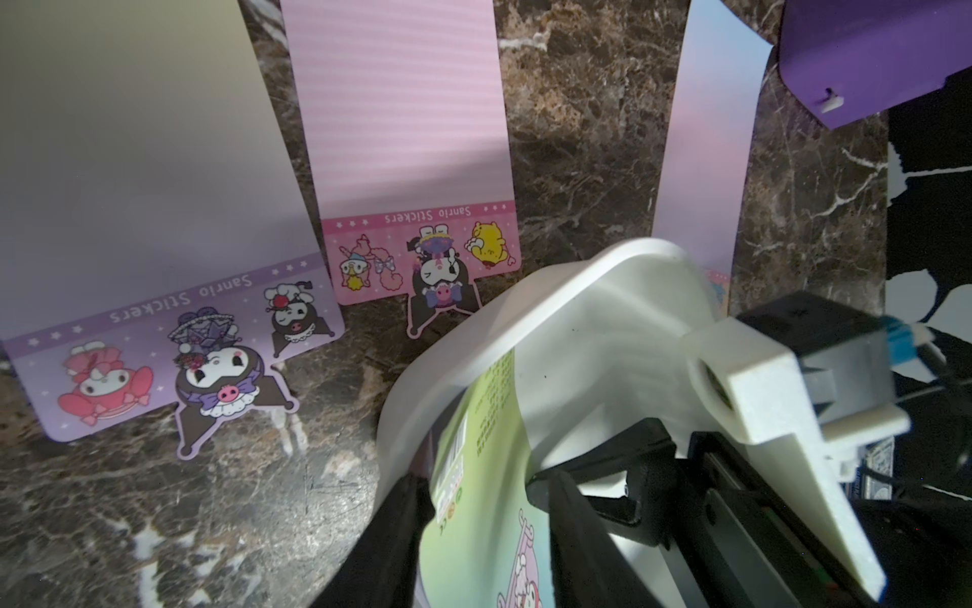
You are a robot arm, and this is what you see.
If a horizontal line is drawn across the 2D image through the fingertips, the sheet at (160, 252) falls above it.
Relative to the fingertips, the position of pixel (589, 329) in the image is higher.
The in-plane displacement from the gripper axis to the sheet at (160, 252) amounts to 11 cm to the left and 5 cm up.
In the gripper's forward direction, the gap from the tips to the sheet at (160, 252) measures 5 cm.
